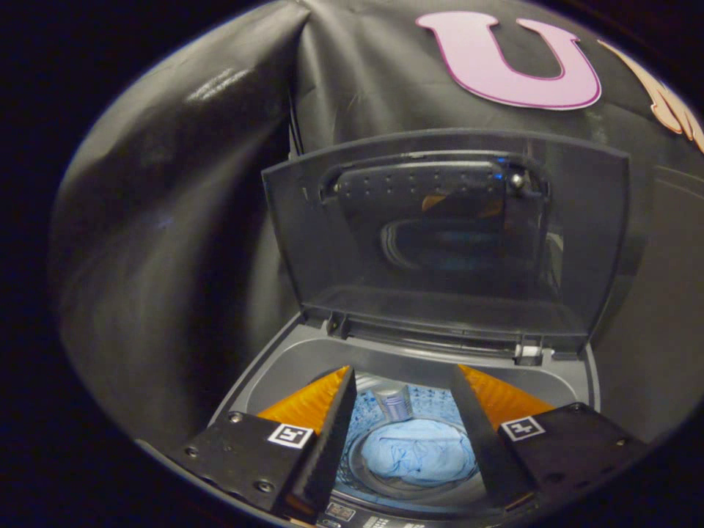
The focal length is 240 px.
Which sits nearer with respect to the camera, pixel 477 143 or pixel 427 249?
pixel 477 143

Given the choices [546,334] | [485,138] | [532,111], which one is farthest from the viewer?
[532,111]

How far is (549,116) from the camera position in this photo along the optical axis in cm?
18.9

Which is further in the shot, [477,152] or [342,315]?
[342,315]

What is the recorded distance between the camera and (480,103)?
24.0cm

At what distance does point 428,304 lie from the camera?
0.211m

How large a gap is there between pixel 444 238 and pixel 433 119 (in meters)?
0.265

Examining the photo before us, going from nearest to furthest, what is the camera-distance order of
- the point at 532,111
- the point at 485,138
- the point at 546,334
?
the point at 485,138
the point at 546,334
the point at 532,111

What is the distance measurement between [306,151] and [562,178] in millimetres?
384

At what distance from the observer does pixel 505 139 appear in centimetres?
11.8

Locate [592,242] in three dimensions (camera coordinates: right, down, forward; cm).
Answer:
(17.8, -2.3, 11.2)

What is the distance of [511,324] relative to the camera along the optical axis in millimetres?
176

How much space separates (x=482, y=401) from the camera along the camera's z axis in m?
0.083

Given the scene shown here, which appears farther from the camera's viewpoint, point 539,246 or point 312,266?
point 312,266

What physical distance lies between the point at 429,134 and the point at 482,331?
199 millimetres

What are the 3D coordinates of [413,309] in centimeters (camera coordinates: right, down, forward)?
(5.8, 5.1, 22.1)

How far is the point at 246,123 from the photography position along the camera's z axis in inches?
11.39

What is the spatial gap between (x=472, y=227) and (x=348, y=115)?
12.65 inches

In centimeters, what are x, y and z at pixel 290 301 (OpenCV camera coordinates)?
(-10.8, 7.0, 39.7)

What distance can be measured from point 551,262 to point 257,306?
0.387 metres

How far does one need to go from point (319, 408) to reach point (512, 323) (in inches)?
7.17

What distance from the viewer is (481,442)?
0.061m

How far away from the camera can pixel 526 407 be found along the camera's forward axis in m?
0.066
